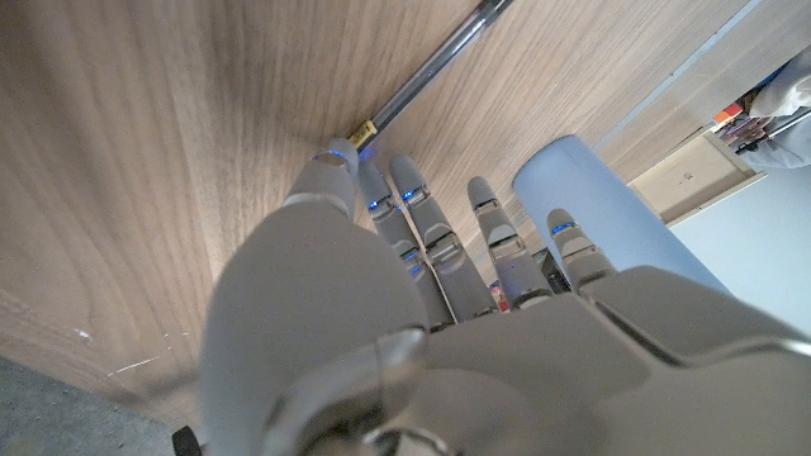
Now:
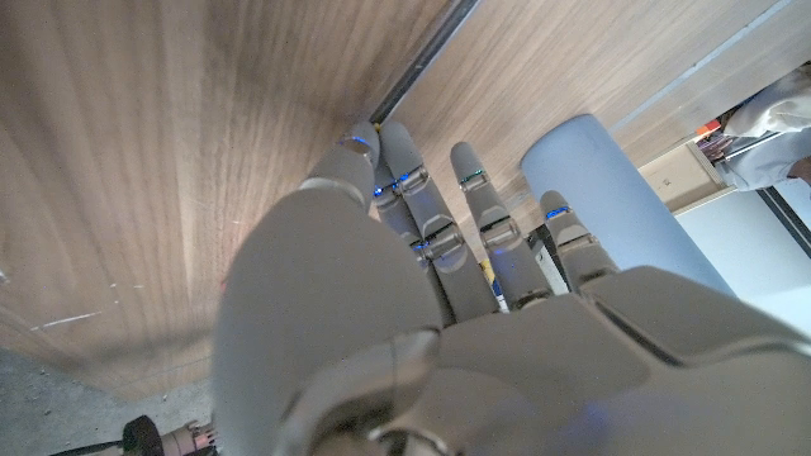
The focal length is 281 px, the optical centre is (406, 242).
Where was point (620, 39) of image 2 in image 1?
[579, 72]
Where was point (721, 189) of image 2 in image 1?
[750, 177]
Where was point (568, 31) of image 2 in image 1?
[523, 78]
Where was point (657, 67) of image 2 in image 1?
[630, 83]
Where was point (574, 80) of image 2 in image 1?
[545, 111]
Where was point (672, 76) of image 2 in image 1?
[651, 86]
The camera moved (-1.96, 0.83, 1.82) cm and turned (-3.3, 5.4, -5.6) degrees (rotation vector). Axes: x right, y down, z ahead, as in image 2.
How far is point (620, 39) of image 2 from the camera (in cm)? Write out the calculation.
Same point in image 1: (579, 72)
Lens distortion: small, but non-square pixels can throw off triangulation
Estimated depth ≈ 14.9 cm
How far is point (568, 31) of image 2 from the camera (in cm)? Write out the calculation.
Same point in image 1: (523, 78)
Lens distortion: small, but non-square pixels can throw off triangulation
Estimated depth ≈ 13.0 cm
